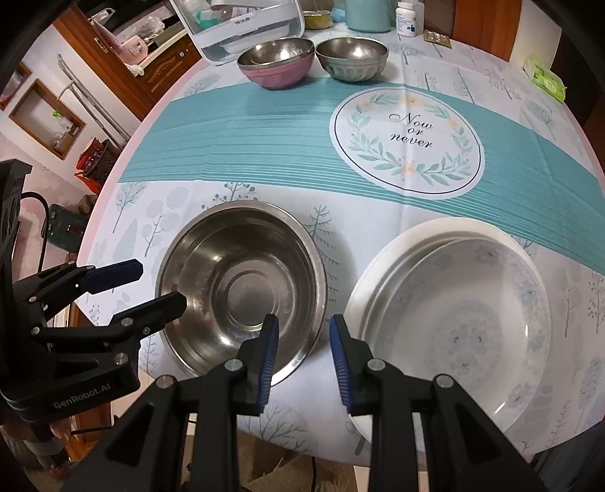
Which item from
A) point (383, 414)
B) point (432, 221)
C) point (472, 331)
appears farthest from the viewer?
point (432, 221)

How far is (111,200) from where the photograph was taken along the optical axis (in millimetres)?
316

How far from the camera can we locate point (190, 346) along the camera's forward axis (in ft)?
0.57

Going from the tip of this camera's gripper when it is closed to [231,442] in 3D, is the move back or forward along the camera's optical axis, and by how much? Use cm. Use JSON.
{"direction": "back", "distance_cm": 8.3}

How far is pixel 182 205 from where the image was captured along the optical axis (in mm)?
260

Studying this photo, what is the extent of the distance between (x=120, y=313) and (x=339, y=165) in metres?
0.23

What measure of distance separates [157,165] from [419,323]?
16.42 inches

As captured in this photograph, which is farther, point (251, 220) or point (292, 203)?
point (292, 203)

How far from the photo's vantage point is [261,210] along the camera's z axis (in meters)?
0.17

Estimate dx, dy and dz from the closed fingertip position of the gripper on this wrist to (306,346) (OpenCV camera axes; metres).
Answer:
(0.001, 0.019, 0.013)

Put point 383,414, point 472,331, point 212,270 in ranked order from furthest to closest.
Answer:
1. point 212,270
2. point 472,331
3. point 383,414

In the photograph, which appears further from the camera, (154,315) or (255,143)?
(255,143)

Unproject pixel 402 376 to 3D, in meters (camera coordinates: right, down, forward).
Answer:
(0.035, 0.041, 0.070)

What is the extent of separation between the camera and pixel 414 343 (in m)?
0.16

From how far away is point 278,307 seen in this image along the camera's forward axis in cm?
20.0

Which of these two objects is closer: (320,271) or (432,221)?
(320,271)

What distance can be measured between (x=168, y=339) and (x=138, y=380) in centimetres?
9.6

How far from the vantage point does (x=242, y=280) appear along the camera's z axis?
8.33 inches

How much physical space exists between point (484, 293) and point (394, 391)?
0.15m

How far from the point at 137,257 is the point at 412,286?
0.32m

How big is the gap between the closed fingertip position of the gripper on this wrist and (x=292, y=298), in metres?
0.07

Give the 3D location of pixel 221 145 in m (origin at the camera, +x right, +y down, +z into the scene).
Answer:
(-0.113, -0.158, 0.277)

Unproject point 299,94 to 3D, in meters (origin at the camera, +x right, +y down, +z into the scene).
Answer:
(-0.006, -0.248, 0.280)

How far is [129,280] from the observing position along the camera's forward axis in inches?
5.94

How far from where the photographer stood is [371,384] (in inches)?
2.88

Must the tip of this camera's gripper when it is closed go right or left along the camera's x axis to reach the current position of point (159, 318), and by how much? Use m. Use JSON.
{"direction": "left", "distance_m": 0.084}

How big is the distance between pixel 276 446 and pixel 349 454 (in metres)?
0.07
